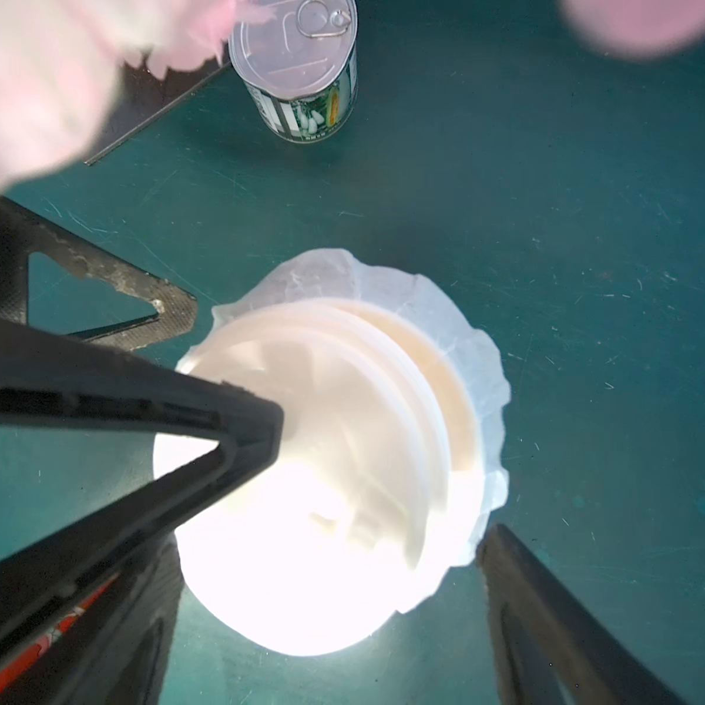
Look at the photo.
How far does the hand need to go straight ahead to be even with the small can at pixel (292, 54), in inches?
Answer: ~8.4 in
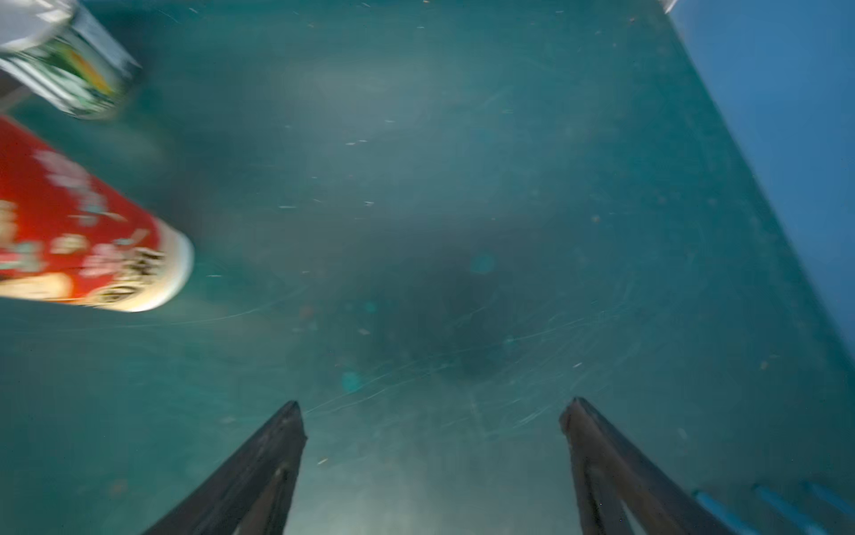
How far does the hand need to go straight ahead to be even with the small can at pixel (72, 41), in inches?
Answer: ~8.5 in
